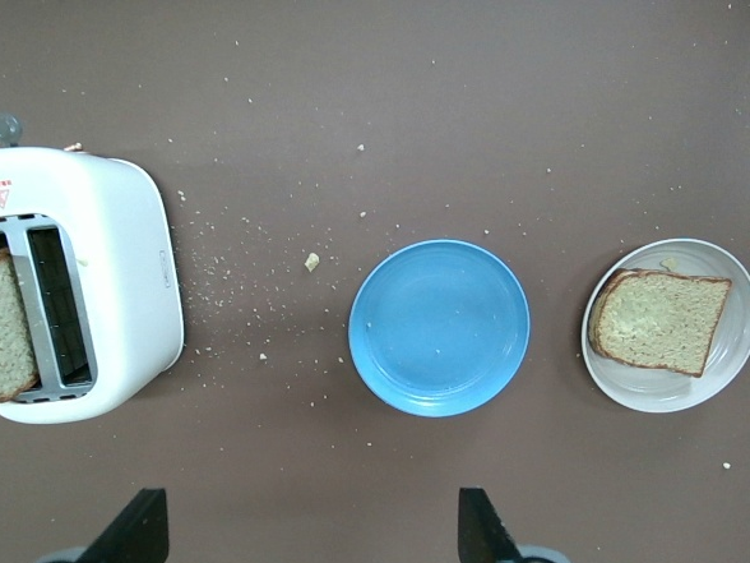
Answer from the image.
With x increasing rightward, is the step dx from the image centre to the toaster positive? Format: JSON
=> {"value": "no"}
Annotating this image, I draw a line starting at the toaster and ending at the gripper. Does it head left or right? Format: JSON
=> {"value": "right"}
